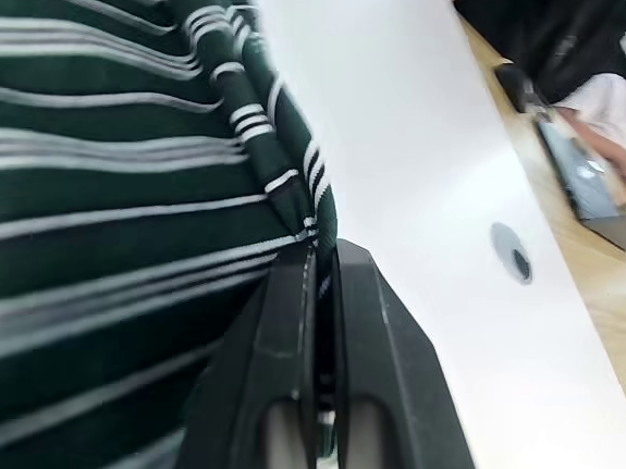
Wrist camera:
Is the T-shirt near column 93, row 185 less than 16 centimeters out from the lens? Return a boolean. true
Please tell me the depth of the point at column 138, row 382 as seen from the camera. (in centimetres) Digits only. 7.1
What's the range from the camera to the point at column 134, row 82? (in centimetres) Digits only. 9.7
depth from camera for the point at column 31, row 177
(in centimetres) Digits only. 7.3
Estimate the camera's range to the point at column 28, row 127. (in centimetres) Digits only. 7.7
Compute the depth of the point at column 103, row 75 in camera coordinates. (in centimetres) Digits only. 9.3
